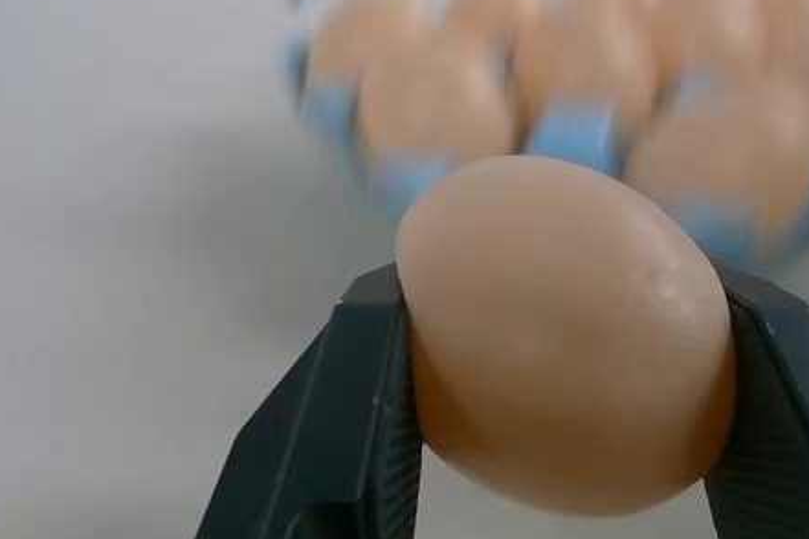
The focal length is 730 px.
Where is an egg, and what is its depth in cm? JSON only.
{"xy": [575, 371], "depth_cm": 7.3}
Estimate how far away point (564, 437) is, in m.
0.07
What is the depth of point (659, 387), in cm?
7.3
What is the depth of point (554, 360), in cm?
7.4
